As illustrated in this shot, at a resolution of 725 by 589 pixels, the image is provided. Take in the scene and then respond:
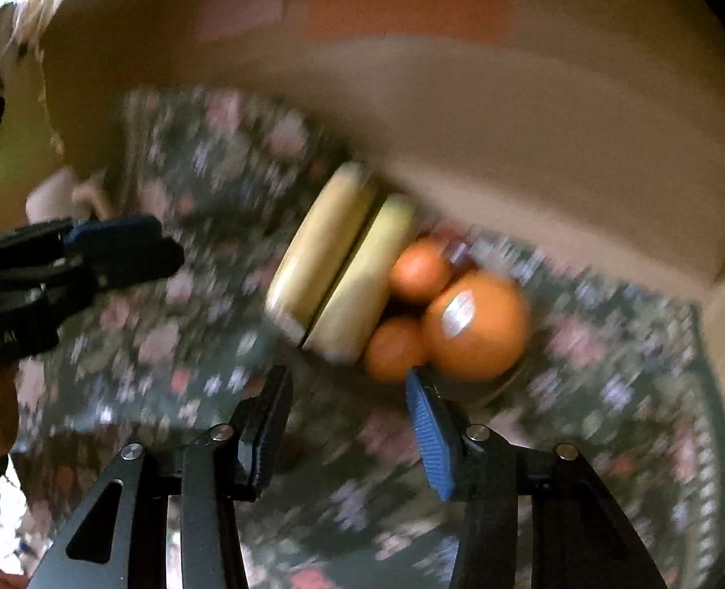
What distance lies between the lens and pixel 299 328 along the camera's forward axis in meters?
0.177

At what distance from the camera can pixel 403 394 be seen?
17.8 cm

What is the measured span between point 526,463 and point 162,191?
14.25 inches

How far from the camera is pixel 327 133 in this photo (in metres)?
0.261

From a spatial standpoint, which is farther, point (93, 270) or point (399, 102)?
point (399, 102)

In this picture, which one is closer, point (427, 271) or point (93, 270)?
point (93, 270)

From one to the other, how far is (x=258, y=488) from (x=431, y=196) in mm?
315

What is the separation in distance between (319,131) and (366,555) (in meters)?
0.317

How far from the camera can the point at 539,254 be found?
27.7 centimetres

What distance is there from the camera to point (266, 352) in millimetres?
209

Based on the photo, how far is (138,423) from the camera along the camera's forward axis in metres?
0.154

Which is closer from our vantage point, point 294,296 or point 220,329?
point 294,296

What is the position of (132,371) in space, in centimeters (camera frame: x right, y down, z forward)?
(-17.3, 5.8, 18.3)

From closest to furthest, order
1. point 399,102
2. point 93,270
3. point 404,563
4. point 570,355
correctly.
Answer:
point 93,270
point 404,563
point 570,355
point 399,102

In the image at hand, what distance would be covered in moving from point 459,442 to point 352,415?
0.369ft

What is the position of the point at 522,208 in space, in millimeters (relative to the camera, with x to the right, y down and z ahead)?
(162, -86, 276)

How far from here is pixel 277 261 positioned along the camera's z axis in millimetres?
271

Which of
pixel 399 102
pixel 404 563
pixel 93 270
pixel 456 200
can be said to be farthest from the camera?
pixel 456 200

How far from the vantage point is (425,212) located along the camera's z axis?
332 millimetres

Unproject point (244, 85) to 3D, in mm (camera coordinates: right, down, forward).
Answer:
(-146, -269, 309)

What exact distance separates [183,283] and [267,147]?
0.489ft

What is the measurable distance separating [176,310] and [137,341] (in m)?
0.045

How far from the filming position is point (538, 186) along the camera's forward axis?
0.828ft
